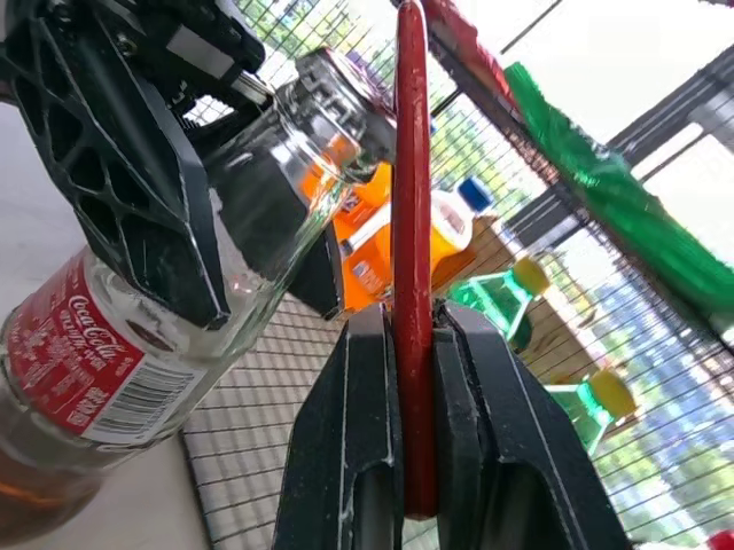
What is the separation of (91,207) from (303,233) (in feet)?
0.158

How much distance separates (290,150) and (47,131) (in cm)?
5.0

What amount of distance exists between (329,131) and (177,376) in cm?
7.3

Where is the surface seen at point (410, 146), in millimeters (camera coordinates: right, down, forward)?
(8, -23, 82)

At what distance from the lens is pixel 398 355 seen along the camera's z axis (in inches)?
2.97

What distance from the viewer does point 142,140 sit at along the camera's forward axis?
86 mm

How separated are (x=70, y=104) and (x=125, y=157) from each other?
0.054 feet

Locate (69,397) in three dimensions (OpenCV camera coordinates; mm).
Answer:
(-75, 32, 114)

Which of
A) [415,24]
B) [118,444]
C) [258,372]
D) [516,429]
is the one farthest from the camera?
[258,372]

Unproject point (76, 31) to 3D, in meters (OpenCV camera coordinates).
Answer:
(-0.058, -0.049, 0.090)

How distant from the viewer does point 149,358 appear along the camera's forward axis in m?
0.110

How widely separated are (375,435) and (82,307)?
0.283 ft

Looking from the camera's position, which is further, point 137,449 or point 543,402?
point 137,449

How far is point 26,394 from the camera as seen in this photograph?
0.387 feet

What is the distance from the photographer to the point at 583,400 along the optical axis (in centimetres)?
27.2

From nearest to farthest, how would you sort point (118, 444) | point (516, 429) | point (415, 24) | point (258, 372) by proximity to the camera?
1. point (516, 429)
2. point (415, 24)
3. point (118, 444)
4. point (258, 372)

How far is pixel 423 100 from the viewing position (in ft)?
0.278

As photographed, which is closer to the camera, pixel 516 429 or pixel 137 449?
pixel 516 429

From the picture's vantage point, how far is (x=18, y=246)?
0.222 meters

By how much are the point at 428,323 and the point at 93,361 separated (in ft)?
0.279

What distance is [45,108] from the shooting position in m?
0.092

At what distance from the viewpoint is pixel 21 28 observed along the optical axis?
9.4 cm
